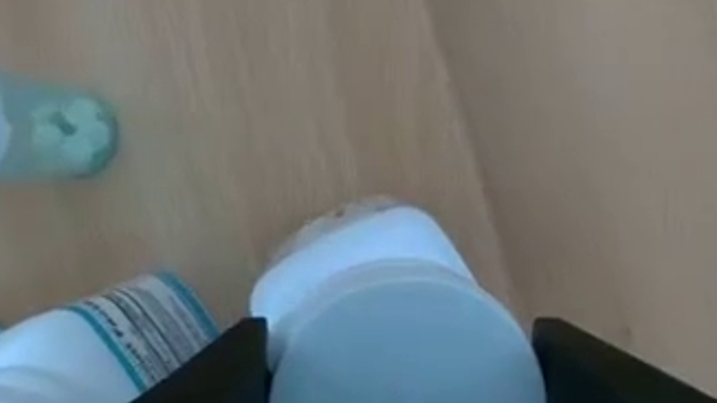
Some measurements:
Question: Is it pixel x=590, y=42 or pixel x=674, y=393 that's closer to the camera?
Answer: pixel x=674, y=393

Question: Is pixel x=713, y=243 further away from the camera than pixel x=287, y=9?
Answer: yes

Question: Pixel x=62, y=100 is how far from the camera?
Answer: 178 mm

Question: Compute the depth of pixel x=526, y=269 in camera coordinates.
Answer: 224 mm

